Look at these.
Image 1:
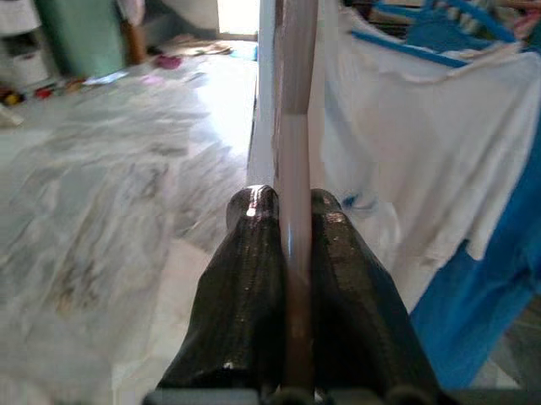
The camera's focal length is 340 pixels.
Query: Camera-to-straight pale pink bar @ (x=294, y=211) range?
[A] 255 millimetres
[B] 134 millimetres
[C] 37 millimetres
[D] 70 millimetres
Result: D
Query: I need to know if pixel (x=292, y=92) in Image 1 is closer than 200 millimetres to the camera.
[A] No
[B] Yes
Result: B
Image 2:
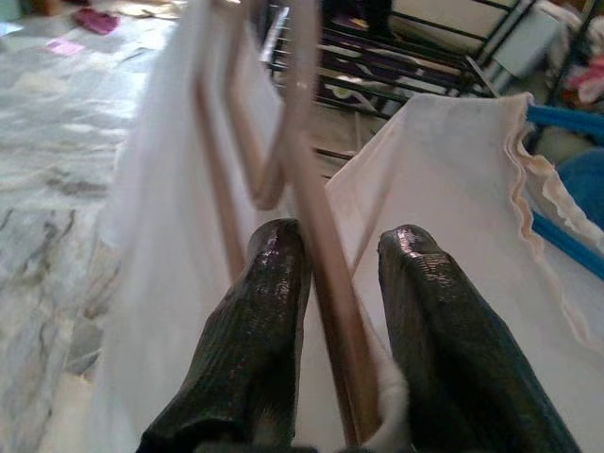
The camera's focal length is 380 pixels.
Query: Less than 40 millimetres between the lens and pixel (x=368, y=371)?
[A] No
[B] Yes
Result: A
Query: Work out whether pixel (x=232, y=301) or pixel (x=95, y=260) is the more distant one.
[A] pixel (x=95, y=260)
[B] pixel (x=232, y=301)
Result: A
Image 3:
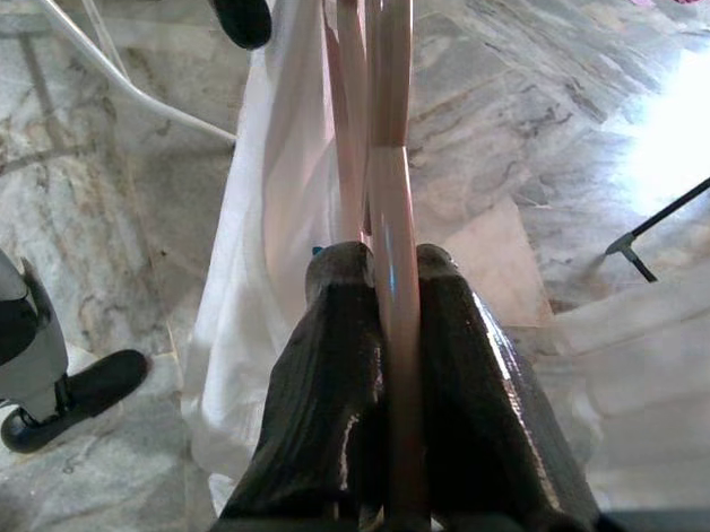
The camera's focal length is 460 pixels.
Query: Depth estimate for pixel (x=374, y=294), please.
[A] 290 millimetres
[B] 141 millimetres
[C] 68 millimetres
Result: C
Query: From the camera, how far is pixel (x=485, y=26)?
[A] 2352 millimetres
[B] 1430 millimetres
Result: B
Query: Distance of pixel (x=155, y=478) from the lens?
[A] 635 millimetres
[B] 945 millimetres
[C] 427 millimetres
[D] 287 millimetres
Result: A
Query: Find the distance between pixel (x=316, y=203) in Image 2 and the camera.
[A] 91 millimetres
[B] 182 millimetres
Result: A
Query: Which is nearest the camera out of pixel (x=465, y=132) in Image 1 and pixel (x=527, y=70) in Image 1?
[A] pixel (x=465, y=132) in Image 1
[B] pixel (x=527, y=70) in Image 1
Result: B
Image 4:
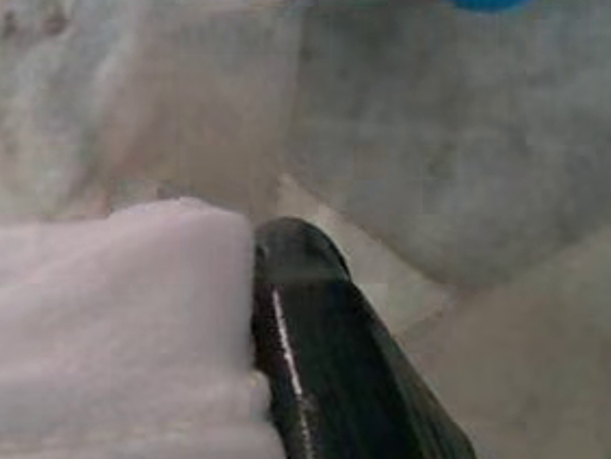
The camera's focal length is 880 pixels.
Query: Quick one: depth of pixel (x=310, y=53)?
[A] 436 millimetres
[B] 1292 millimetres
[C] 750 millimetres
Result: C
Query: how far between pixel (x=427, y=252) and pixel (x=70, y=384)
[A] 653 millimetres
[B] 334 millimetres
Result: A
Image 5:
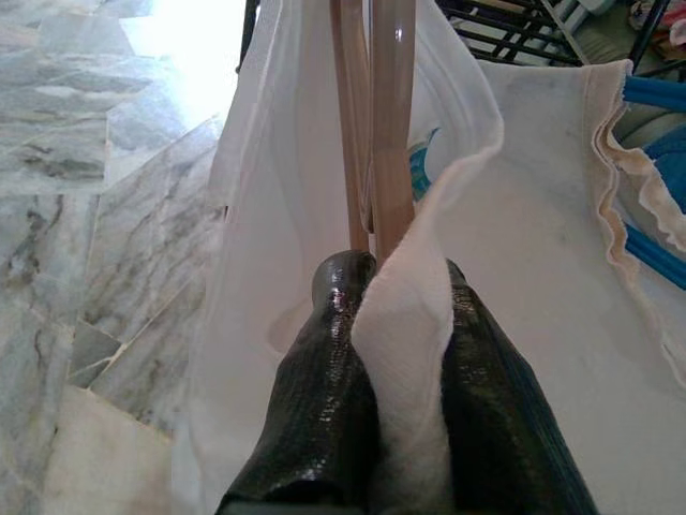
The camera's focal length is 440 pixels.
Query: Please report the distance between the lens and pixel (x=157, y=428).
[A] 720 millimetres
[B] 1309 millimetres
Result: A
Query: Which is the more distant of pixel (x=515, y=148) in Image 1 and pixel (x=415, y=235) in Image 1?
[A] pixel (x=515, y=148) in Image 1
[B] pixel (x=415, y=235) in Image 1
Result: B
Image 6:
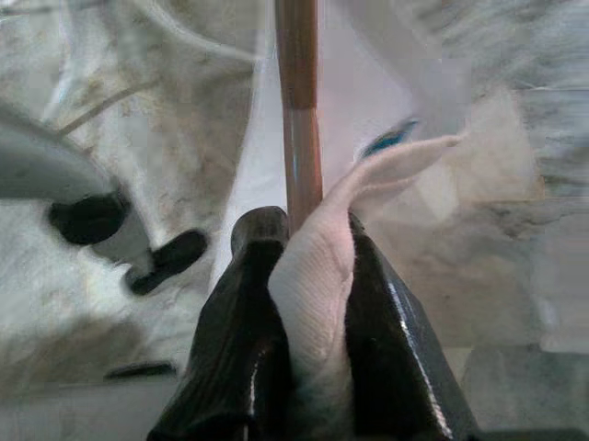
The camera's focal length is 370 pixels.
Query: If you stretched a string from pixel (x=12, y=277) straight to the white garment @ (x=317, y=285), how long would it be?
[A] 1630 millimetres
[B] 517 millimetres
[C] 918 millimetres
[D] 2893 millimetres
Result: C
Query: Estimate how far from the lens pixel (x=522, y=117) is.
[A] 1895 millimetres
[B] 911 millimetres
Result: B
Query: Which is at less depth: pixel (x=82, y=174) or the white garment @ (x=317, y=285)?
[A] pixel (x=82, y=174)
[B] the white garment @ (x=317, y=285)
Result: B
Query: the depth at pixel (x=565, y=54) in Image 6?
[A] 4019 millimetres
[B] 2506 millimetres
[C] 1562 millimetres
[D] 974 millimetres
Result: D
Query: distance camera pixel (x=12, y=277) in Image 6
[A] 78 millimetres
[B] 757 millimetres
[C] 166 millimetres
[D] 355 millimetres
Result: B
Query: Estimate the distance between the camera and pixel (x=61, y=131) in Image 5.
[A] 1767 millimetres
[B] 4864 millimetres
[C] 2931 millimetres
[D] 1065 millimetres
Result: D
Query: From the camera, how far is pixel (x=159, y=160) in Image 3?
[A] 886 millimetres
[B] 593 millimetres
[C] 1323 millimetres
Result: A
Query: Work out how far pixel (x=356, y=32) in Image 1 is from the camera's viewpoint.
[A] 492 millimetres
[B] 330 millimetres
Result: A
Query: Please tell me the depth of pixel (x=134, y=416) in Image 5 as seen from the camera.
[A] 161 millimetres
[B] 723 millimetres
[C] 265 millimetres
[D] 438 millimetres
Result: B
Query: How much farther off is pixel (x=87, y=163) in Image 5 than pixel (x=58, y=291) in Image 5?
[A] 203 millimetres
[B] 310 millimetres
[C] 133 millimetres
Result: A
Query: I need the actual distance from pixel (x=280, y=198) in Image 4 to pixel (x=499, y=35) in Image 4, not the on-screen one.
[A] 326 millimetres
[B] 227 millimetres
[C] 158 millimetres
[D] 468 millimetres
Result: B
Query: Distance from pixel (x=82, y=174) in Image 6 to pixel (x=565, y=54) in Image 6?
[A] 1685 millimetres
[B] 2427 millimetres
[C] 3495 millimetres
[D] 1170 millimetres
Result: D
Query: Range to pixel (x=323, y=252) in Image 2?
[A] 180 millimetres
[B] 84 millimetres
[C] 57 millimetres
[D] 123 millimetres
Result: B
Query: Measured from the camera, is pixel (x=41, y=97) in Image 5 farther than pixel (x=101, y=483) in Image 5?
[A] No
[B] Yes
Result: B
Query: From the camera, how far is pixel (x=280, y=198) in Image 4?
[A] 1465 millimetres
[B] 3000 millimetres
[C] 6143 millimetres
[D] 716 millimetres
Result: D
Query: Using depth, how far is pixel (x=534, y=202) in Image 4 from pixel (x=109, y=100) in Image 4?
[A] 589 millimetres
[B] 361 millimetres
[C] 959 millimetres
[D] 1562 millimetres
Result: B
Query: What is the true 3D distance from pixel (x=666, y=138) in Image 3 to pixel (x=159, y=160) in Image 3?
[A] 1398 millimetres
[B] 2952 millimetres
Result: A
